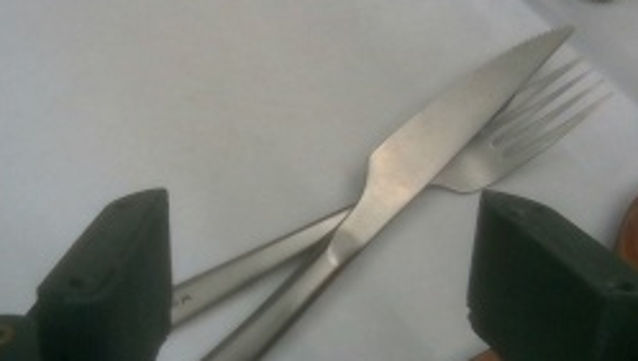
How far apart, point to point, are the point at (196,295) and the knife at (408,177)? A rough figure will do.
about 81 millimetres

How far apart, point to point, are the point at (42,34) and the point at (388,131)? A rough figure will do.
about 138 millimetres

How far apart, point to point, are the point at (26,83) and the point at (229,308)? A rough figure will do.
about 114 millimetres

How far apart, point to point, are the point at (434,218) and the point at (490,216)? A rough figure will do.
about 103 millimetres

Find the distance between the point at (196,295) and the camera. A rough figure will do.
about 175 millimetres

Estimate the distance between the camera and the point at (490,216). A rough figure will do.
about 96 millimetres

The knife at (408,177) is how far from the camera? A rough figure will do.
about 192 millimetres

